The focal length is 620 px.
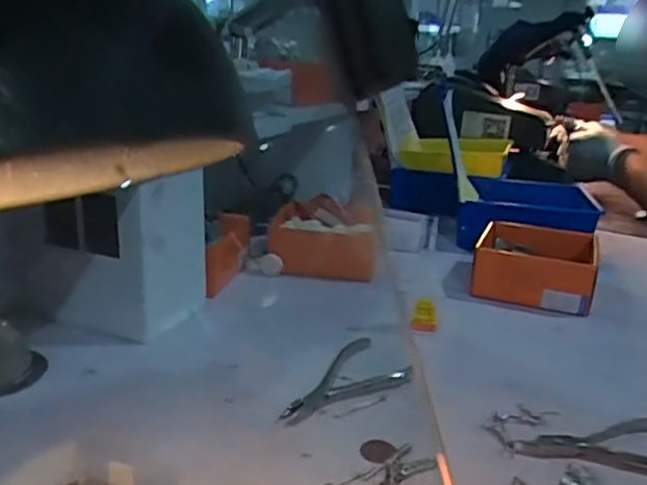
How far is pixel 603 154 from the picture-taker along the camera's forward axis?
1094mm

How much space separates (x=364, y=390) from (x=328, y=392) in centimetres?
2.8

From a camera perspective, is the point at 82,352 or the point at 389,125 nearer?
the point at 82,352

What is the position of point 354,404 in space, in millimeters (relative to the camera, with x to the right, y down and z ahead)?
(21, 113, 434)

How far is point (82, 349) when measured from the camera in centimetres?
50.6

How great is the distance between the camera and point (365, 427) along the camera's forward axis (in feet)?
1.351

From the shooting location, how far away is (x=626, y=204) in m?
1.204

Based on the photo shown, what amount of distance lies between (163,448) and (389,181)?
795mm

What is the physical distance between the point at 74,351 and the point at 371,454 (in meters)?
0.260

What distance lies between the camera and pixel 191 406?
42.4 centimetres

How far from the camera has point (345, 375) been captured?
472 mm

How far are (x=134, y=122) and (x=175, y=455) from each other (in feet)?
1.535

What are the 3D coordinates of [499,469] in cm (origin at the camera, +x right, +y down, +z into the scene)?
(10.9, 14.0, 38.4)

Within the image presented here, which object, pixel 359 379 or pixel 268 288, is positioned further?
pixel 268 288

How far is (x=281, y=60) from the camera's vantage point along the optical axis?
77.0 cm

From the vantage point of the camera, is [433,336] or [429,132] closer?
[433,336]

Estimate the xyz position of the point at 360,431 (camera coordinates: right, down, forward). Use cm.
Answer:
(2.4, 12.4, 40.8)

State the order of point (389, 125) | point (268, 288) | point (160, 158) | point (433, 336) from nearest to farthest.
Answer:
point (433, 336)
point (268, 288)
point (160, 158)
point (389, 125)

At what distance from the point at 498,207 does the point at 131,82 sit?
0.466 m

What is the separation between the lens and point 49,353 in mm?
489

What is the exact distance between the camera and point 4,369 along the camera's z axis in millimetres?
462

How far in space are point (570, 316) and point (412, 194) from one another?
501 mm

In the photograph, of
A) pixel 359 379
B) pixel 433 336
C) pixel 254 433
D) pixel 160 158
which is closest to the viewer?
pixel 254 433
